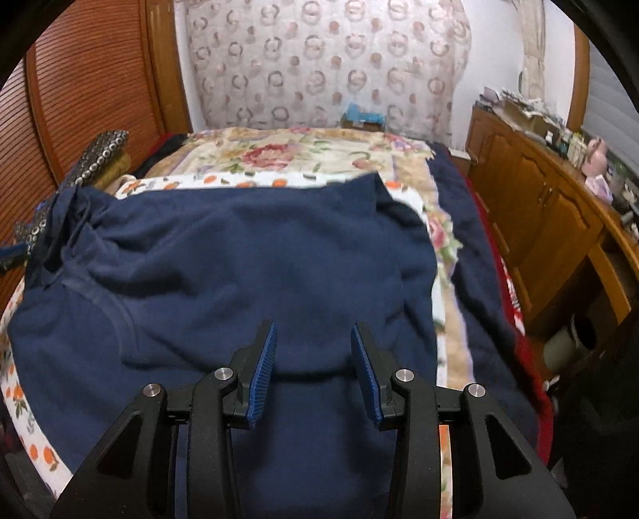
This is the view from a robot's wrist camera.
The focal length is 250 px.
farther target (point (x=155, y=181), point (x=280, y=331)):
Point (x=155, y=181)
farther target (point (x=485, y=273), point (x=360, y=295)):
Point (x=485, y=273)
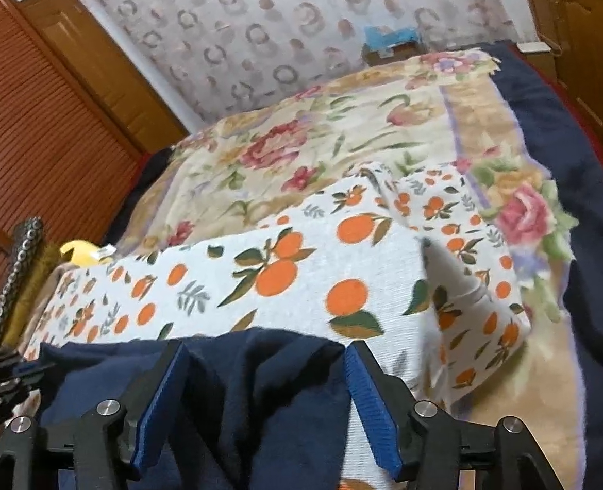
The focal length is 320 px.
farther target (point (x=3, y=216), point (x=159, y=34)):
Point (x=159, y=34)
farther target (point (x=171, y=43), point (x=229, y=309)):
Point (x=171, y=43)
